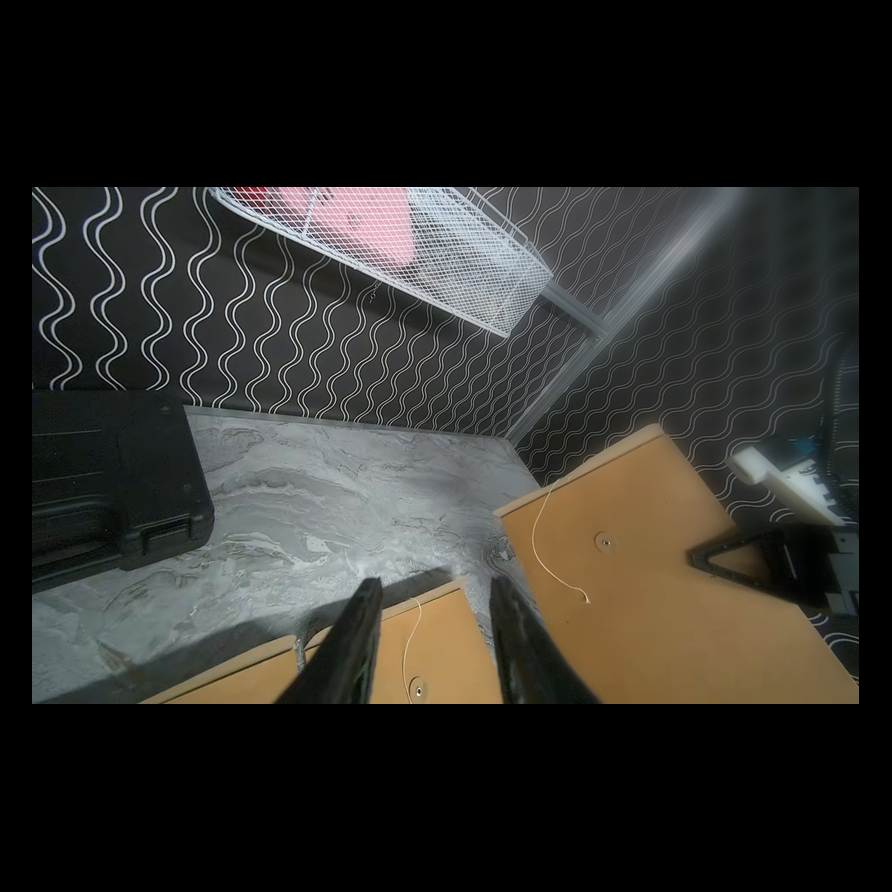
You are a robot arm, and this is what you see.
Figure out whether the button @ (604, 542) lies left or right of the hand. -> right
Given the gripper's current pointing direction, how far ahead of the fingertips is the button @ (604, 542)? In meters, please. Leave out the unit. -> 0.202
